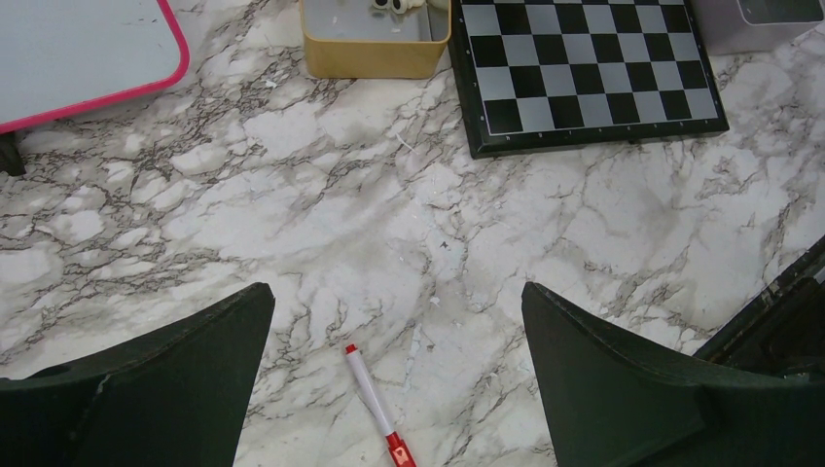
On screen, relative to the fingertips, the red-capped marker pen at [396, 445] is lower.
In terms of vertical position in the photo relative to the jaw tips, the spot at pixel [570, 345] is further down.
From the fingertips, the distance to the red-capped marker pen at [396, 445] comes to 20.6 centimeters.
